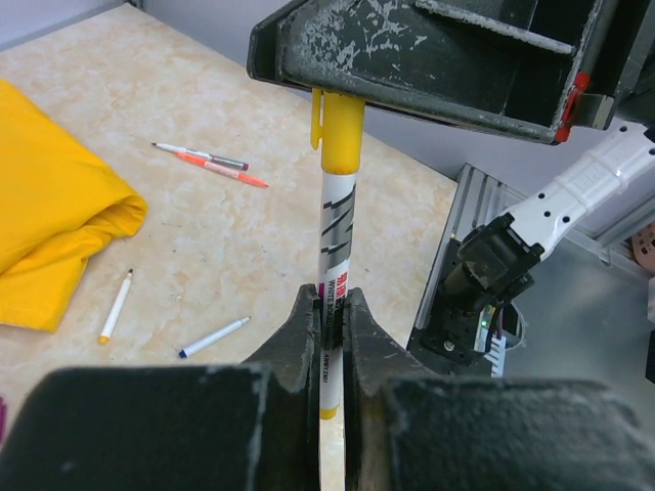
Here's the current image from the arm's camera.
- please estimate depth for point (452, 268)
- 59.0 centimetres
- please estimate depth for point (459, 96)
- 10.8 centimetres
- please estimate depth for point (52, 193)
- 40.4 centimetres
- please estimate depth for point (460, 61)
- 10.3 centimetres
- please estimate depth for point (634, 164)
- 40.5 centimetres
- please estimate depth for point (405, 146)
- 79.3 centimetres
